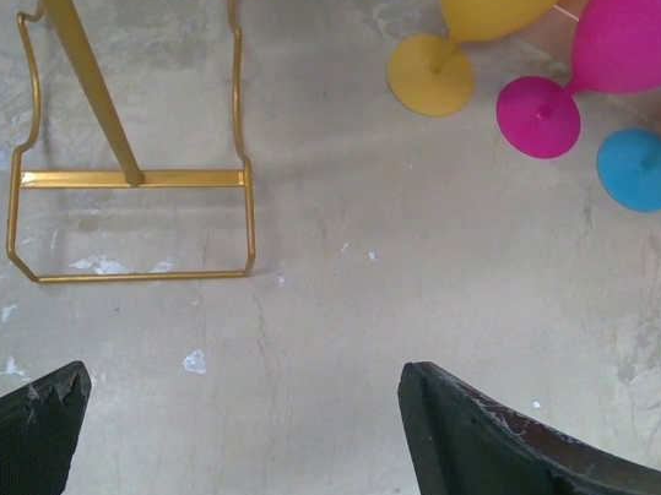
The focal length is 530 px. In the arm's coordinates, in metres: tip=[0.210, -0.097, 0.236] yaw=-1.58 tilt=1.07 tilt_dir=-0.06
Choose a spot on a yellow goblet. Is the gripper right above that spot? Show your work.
Yellow goblet: at (486, 9)
Going straight down, the gripper lands at: (236, 394)
Offset right in the picture: about 0.140 m
Offset up in the picture: about 0.222 m
Picture right, in the arm's axes = (cos(yaw), sin(yaw)) = (cos(-1.58), sin(-1.58)) = (-0.009, -1.000)
Picture up, in the arm's axes = (-sin(yaw), cos(yaw)) = (1.000, -0.009)
Move = offset right * picture right + offset up * picture up = 0.140 * (-0.009, -1.000) + 0.222 * (1.000, -0.009) = (0.221, -0.142) m
Target = tip + move = (0.210, -0.097) + (0.221, -0.142) = (0.431, -0.239) m
Distance to move = sqrt(0.221^2 + (-0.142)^2) = 0.263 m
Lined up (within 0.02 m)? 0.263 >= 0.02, so no
